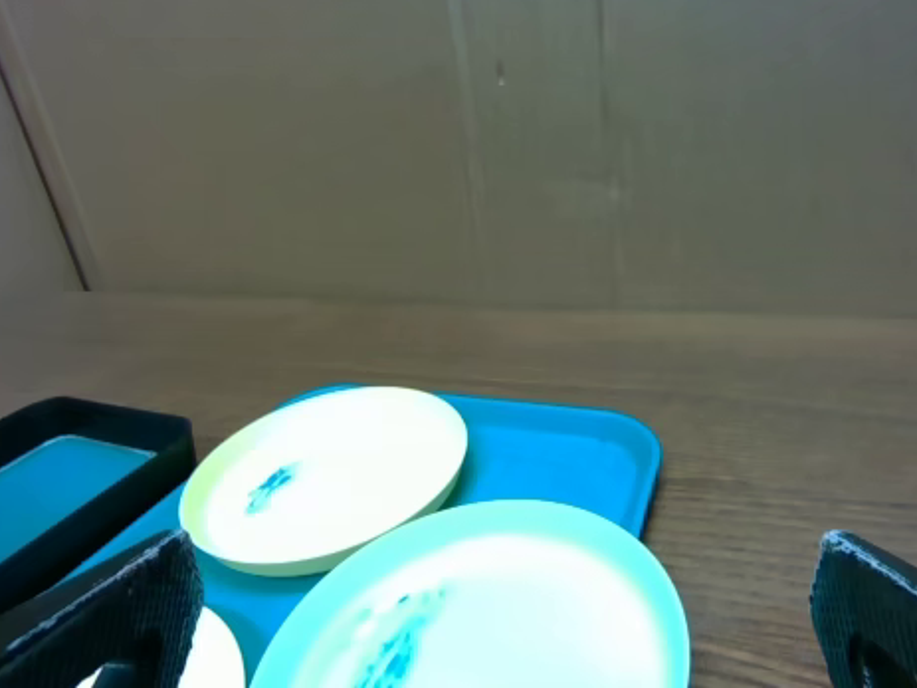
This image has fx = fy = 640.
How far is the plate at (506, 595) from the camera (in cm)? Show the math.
Actual size ≈ 17.4 cm
Opposite edges: (309, 593), (676, 593)
Apparent size = 676 - 309 = 367 px
Depth = focal length * actual size / apparent size = 640 * 17.4 / 367 = 30.3 cm
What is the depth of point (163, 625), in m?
0.086
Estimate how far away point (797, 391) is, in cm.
46.2
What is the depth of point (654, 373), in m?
0.514
